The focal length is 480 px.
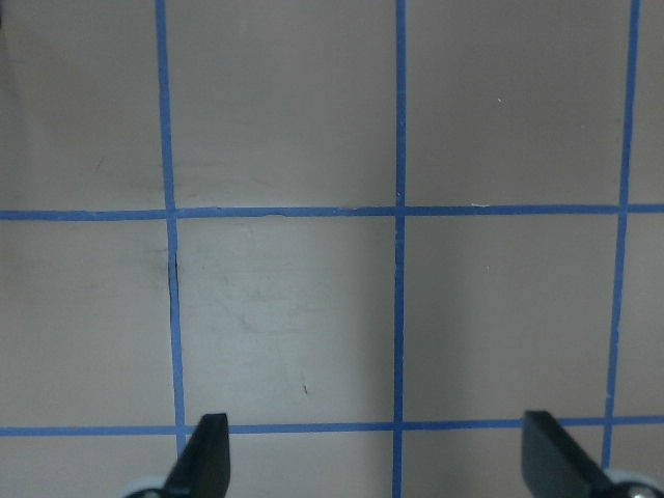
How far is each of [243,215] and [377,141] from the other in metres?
0.16

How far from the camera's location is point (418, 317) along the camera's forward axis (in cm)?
52.5

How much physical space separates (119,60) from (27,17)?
9.9cm

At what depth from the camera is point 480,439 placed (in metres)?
0.54

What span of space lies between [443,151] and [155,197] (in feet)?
1.00

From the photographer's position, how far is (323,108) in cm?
49.6

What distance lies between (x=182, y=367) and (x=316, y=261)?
0.19 meters

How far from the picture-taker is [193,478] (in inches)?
4.42

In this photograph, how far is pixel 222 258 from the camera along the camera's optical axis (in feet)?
1.68

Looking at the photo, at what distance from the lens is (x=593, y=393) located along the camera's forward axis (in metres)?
0.54

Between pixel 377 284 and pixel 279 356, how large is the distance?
13.2 centimetres

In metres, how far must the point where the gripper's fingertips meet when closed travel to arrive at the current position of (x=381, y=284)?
0.36

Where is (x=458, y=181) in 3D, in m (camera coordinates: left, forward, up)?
(-0.129, 0.509, 0.071)

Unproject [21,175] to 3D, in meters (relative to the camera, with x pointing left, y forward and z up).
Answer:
(0.326, 0.495, 0.075)

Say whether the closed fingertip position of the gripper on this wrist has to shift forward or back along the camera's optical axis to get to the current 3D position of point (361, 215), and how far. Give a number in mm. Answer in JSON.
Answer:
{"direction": "forward", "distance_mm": 350}

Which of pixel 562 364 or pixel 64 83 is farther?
pixel 562 364

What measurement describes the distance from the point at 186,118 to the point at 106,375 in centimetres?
28.9

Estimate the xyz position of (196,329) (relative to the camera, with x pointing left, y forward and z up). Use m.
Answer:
(0.151, 0.519, -0.088)

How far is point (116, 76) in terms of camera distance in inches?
19.14

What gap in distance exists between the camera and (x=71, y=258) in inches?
19.94

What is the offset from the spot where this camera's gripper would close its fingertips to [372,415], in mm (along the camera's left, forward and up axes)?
(-29, 376, -129)

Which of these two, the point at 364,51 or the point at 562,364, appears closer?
the point at 364,51

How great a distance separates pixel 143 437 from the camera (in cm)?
53.1

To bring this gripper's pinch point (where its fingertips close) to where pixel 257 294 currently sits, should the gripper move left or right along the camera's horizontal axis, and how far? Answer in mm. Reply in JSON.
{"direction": "left", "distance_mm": 97}
